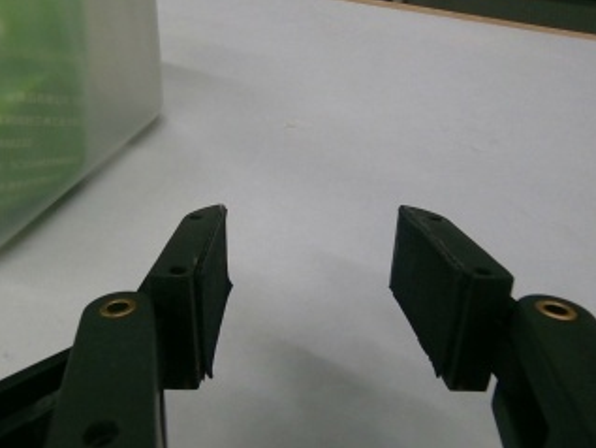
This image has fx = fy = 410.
Operator: What depth does the camera see the surface at (525, 159) at, in centimeters?
Robot: The depth of the surface at (525, 159) is 20.6 centimeters.
Operator: Depth to the surface at (27, 145), please. (Unit: centimeters)
Robot: From the lens, the surface at (27, 145) is about 13.2 centimeters away.
Operator: Depth reading at the surface at (170, 281), in centimeters?
Robot: The surface at (170, 281) is at a depth of 6.9 centimeters.
Operator: Estimate the distance that separates the surface at (123, 74) and the surface at (91, 91). (Unit: centimeters)
Robot: In the real scene, the surface at (123, 74) and the surface at (91, 91) are separated by 1.9 centimeters, point to point.
Operator: Estimate how far the surface at (525, 159) lies from the surface at (27, 145) in the physical scene. (Unit: centimeters)
Robot: The distance from the surface at (27, 145) to the surface at (525, 159) is 21.6 centimeters.
Operator: Calculate the distance from the surface at (472, 172) to the surface at (170, 281). (Unit: centimeters)
Robot: The surface at (472, 172) and the surface at (170, 281) sit about 16.8 centimeters from each other.
